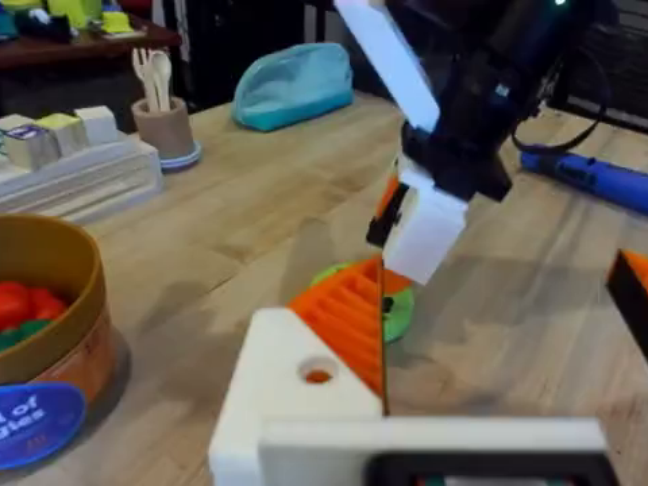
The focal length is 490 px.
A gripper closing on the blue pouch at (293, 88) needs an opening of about 0.097 metres.
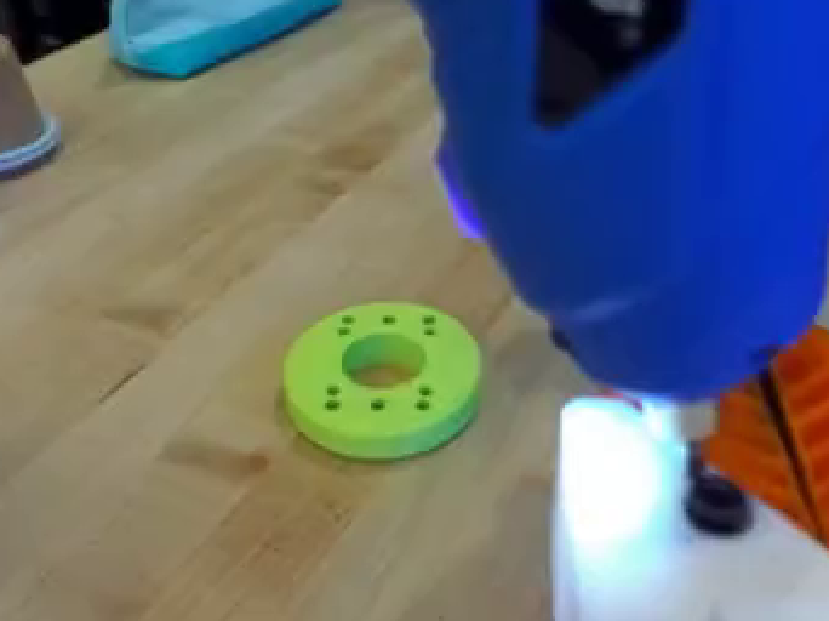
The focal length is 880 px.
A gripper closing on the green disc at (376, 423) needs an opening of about 0.085 metres.
